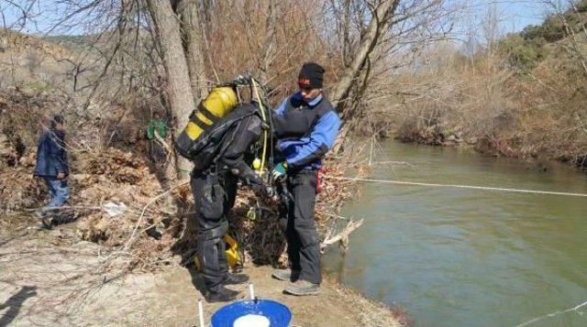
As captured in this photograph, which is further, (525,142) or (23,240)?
(525,142)

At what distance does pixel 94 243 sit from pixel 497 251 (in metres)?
6.67

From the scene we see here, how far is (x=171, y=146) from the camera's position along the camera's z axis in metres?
6.82

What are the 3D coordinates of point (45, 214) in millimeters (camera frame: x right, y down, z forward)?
(-3430, 710, 7172)

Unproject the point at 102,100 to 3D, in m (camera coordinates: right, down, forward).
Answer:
(-3.26, -1.08, 8.84)

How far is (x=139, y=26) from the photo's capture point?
7277 millimetres

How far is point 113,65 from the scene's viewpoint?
312 inches

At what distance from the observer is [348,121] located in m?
8.03

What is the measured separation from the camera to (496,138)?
79.0 feet

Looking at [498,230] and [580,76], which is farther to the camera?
[580,76]

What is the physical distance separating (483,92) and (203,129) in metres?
24.9

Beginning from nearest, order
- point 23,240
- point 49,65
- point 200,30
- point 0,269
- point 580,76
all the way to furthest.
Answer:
point 0,269, point 23,240, point 200,30, point 49,65, point 580,76

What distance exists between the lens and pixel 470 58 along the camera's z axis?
1209 inches

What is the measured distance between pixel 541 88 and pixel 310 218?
21.4 metres

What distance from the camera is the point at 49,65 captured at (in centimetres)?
945

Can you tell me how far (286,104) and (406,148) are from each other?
2068 centimetres

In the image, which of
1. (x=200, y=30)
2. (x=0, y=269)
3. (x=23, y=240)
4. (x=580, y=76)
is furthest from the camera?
(x=580, y=76)

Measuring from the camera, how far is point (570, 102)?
65.6 feet

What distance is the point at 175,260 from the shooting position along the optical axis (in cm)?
565

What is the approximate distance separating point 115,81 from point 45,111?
1.65 metres

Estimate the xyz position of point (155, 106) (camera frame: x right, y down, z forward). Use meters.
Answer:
(-2.45, -1.01, 9.20)

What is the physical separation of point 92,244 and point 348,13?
16.3 ft

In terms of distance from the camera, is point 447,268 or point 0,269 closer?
point 0,269
